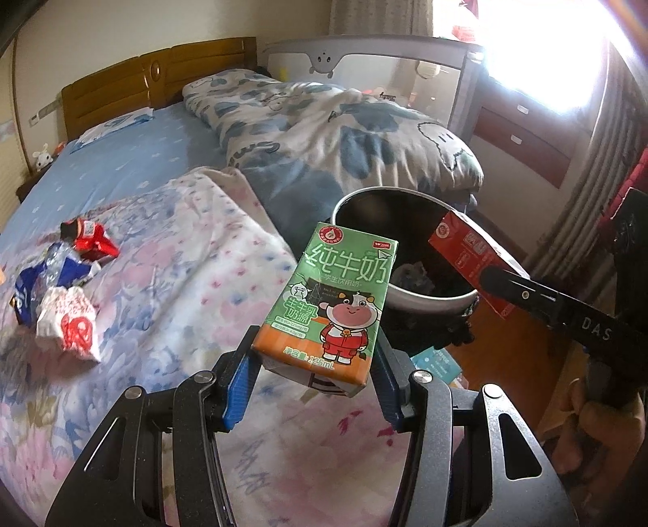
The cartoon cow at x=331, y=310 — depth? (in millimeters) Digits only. 104
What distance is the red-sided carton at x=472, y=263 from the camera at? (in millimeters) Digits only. 154
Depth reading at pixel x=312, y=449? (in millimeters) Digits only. 131
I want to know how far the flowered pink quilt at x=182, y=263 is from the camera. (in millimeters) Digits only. 241
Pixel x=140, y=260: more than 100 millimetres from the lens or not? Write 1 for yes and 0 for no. 1
